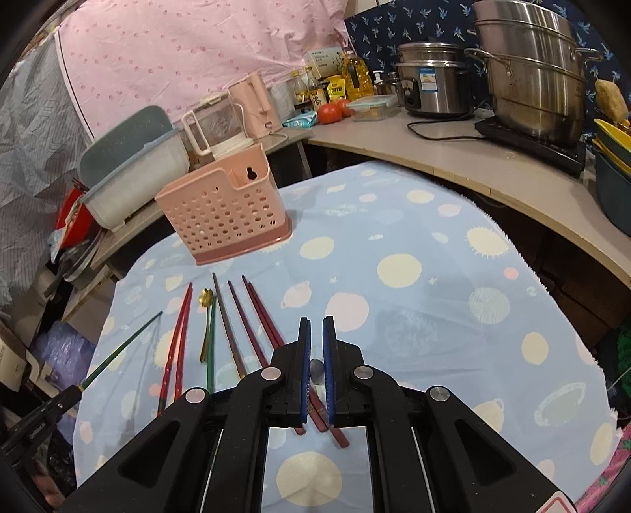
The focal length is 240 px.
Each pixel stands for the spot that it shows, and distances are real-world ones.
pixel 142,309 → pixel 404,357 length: 42 cm
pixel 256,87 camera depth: 65 cm
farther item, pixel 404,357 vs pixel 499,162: pixel 499,162
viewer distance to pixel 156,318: 33 cm
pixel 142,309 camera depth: 35 cm
